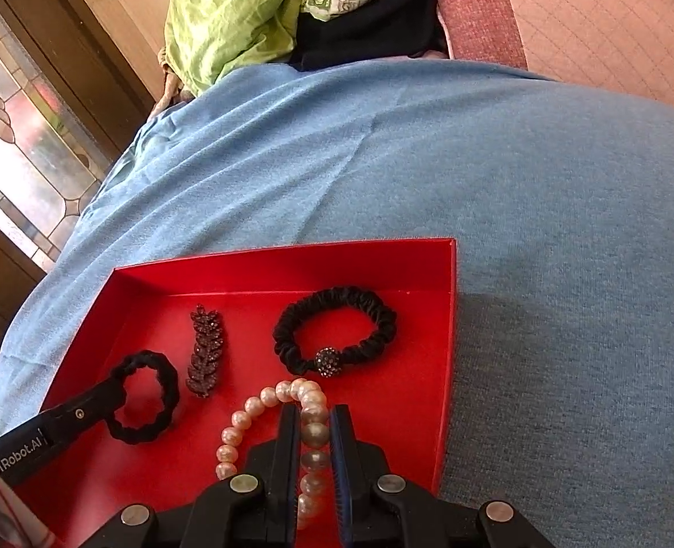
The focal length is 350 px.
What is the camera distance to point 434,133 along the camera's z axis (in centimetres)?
28.0

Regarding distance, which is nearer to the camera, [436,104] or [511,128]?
[511,128]

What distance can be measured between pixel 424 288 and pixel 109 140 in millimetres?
1013

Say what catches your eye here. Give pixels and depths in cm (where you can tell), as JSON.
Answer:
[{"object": "plain black hair tie", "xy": [164, 379]}, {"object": "blue cloth", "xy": [573, 214], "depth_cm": 18.0}, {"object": "red tray", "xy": [447, 329]}, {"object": "beaded ball", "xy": [327, 361], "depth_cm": 15.2}, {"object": "dark jewelled hair clip", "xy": [206, 351], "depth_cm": 18.1}, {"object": "pearl bracelet", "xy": [254, 407]}]

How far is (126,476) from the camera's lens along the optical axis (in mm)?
145

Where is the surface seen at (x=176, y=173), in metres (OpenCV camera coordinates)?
(-0.177, -0.118, 0.358)

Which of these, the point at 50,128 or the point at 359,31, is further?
the point at 50,128

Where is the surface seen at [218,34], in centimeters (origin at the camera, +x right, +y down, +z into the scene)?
(-16.9, -37.7, 42.7)

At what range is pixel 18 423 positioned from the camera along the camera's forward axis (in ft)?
0.669

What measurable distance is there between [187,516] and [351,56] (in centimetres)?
54.7

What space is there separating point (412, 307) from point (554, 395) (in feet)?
0.263

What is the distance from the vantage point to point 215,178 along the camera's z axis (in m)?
0.324

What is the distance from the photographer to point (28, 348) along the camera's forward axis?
10.34 inches

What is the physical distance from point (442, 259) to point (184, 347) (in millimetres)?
154

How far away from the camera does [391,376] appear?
14.8 centimetres

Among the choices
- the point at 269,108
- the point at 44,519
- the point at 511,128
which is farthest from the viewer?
the point at 269,108

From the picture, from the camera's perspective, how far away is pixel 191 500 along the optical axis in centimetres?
12.9

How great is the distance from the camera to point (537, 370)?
131mm
